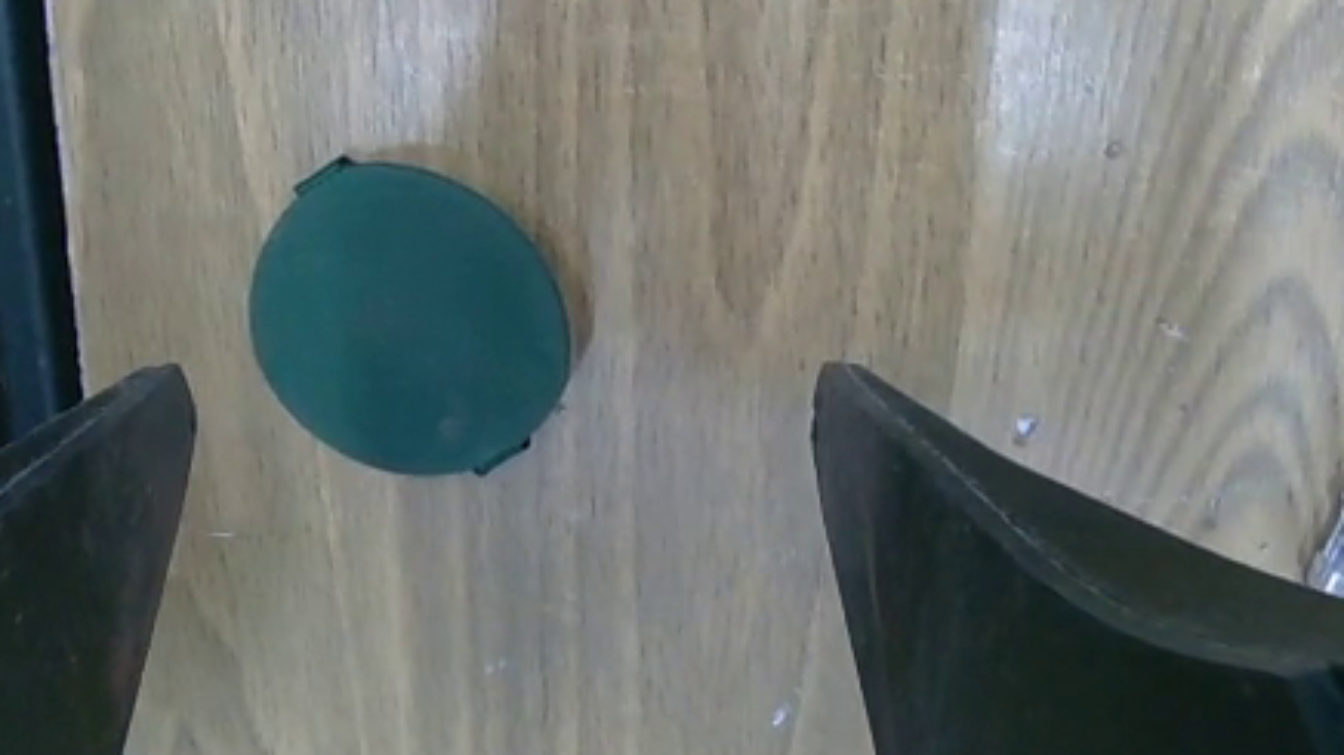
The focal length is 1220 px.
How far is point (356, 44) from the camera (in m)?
0.184
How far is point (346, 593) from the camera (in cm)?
21.1
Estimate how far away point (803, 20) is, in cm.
17.1
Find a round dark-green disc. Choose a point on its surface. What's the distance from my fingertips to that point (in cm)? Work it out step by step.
Where the fingertips would meet: pixel (495, 395), depth ≈ 14.9 cm
Round dark-green disc: pixel (408, 328), depth ≈ 18.9 cm
Forward = object depth - fingertip depth = 18.9 - 14.9 = 4.0 cm
Right of the fingertips ≈ -1.5 cm
Down from the fingertips ≈ -0.5 cm
Distance = sqrt(forward^2 + right^2 + down^2) = sqrt(4.0^2 + (-1.5)^2 + (-0.5)^2) = 4.3 cm
